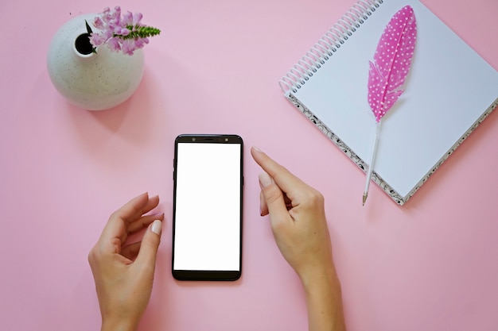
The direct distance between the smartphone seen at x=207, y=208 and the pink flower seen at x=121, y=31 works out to 22 centimeters.
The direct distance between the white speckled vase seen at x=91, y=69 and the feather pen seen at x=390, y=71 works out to 31 centimeters.
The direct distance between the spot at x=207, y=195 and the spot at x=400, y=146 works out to 22 centimeters.
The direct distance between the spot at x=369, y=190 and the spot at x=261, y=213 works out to 12 centimeters.
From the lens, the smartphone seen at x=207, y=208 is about 74 centimeters away.
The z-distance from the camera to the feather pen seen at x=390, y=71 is 74 centimeters.
